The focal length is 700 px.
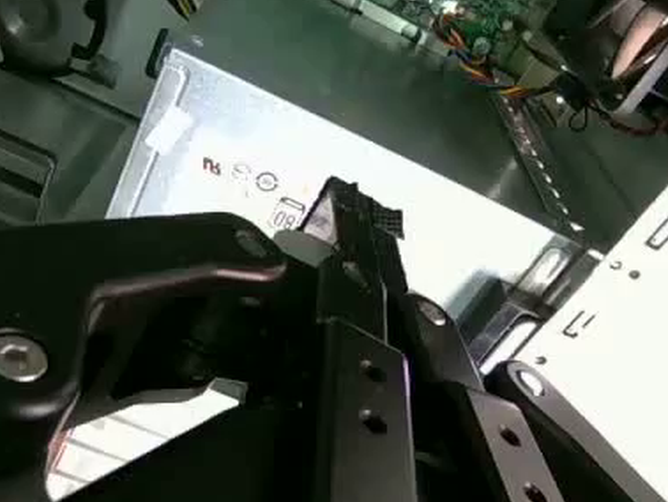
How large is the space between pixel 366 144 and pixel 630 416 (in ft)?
1.192

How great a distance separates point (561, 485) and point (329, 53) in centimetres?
19.2

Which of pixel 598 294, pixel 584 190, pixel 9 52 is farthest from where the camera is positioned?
pixel 9 52

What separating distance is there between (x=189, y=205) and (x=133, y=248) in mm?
122

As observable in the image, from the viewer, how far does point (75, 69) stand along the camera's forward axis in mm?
345

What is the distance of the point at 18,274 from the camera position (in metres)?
0.081

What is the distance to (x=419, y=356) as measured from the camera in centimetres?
11.2

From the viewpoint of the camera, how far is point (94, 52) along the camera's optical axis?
341 millimetres

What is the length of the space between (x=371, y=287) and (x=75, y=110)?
265 mm

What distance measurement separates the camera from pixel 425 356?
111mm

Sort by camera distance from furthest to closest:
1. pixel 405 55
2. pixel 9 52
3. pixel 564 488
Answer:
pixel 9 52
pixel 405 55
pixel 564 488

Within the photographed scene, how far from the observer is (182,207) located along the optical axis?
0.713 ft

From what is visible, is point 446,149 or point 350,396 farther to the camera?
point 446,149

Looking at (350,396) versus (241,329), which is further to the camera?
(241,329)

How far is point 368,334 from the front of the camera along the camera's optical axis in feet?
0.331

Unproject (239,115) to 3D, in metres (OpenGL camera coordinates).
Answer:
(-0.027, 0.039, -0.201)

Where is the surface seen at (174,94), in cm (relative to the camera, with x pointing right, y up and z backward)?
(-4.6, 4.5, -19.8)

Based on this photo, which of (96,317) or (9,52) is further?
(9,52)

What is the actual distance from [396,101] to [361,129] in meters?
0.046

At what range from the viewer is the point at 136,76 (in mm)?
349

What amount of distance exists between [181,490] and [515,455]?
0.140 feet

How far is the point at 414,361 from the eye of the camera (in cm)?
11.1

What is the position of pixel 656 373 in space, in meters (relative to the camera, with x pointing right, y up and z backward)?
(0.208, -0.080, -0.459)
